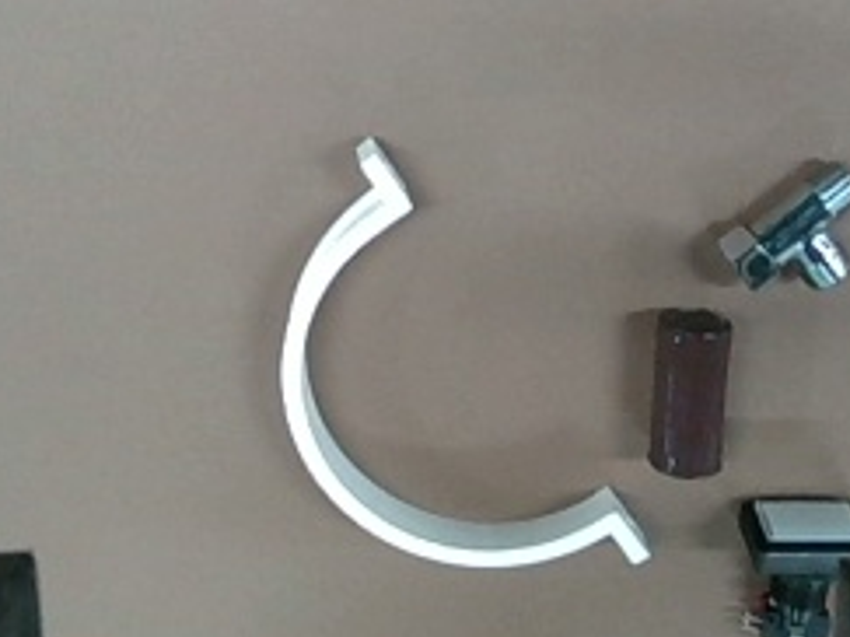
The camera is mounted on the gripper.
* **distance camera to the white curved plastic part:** 54.2 centimetres
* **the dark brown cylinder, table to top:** 2.1 centimetres
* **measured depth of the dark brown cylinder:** 52.8 centimetres
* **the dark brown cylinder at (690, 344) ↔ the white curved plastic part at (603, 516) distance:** 8.0 centimetres
